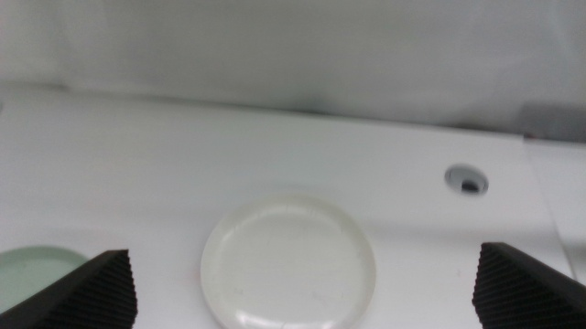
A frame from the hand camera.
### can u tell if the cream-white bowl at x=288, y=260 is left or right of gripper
Left.

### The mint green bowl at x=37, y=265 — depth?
435 mm.

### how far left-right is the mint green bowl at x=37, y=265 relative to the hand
Left 273 mm.

